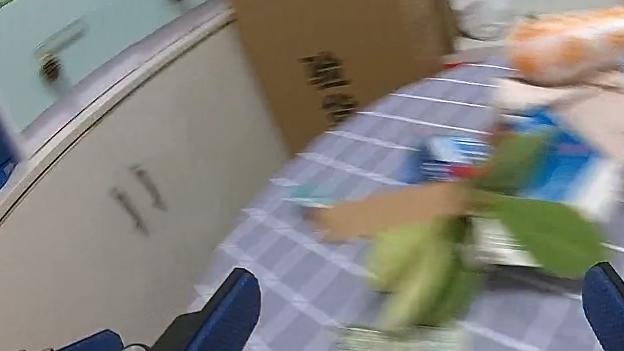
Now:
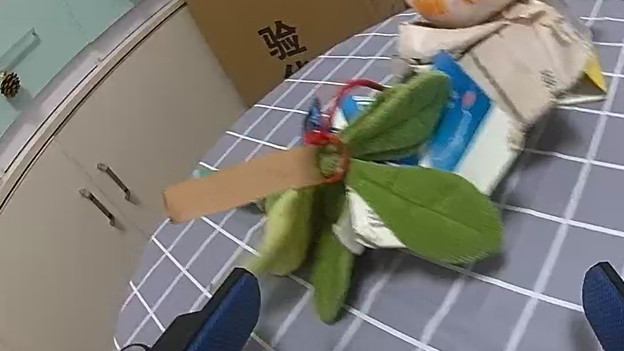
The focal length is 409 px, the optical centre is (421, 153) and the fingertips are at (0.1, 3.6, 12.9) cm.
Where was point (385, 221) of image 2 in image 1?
[522, 244]
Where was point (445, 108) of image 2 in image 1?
[546, 155]
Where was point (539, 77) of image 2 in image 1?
out of view
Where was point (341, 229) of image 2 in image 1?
[465, 250]
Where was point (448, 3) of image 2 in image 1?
[546, 65]
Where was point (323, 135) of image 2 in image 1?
[467, 170]
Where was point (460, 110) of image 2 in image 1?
[556, 158]
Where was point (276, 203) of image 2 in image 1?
[403, 226]
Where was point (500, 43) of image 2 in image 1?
[589, 105]
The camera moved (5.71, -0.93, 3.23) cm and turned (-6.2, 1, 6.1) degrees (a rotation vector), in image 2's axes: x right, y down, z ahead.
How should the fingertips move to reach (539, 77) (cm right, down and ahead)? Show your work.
Same point in image 1: out of view, so can't triangulate
Depth by eye ~ 18.2 cm
Right of the camera ~ 5.5 cm
Down from the camera ~ -3.6 cm
Offset = (right, down, depth) - fingertips = (5.5, -3.6, 18.2) - (0.1, 3.6, 12.9) = (5.4, -7.2, 5.3) cm
Between the fingers? no
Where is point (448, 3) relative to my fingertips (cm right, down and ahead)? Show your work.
Same point in image 1: (546, 65)
Lens distortion: small
Without the rotation = (546, 65) rotated by (6.2, -1, -6.1) degrees = (529, 5)
Disparity in x = 529 - 448 = 81 px
Pixels from centre = 529 - 421 = 108 px
Depth = (focal length * move right - pixels from centre * move ahead) / disparity = (409 * 5.71 - 108 * 3.23) / 81 = (2335.39 - 348.84) / 81 = 1986.55 / 81 = 24.5 cm
Right of the camera ~ 1.7 cm
Down from the camera ~ -9.5 cm
Offset = (right, down, depth) - fingertips = (1.7, -9.5, 24.5) - (0.1, 3.6, 12.9) = (1.6, -13.1, 11.6) cm
Between the fingers? no
